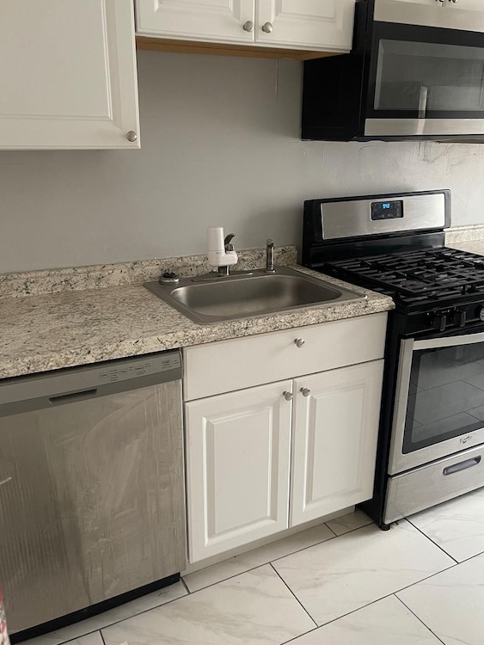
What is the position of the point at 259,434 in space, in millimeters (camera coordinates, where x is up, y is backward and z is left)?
(-349, -1757, -53)

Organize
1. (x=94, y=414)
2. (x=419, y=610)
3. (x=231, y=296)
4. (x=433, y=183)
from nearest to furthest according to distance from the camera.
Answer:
(x=94, y=414) → (x=419, y=610) → (x=231, y=296) → (x=433, y=183)

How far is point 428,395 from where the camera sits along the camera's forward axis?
1.97 meters

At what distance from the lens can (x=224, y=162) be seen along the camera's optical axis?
2043 millimetres

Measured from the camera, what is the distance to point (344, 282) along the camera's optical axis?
6.71ft

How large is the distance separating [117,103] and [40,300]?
0.67 meters

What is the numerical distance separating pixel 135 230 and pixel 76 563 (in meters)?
1.06

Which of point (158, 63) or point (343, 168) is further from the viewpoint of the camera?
point (343, 168)

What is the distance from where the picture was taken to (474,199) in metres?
2.69

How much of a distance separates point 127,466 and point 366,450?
34.9 inches

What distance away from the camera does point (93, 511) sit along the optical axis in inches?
60.7

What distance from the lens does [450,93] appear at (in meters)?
1.93

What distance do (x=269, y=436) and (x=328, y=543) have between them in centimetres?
56

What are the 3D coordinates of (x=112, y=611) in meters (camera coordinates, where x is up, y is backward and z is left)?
(-0.89, -1.75, 0.40)

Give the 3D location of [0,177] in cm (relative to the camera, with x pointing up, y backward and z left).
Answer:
(44, -171, 74)

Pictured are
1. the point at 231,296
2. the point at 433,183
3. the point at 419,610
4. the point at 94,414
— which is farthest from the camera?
the point at 433,183

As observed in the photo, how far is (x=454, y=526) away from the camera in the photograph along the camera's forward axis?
2.14 metres

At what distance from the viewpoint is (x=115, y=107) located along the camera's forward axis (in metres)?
1.49

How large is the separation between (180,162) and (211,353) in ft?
2.48

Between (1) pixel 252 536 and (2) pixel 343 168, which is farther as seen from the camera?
(2) pixel 343 168

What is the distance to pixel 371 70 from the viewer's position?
5.86ft

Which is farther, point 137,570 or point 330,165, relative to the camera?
point 330,165

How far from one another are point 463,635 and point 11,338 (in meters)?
1.55
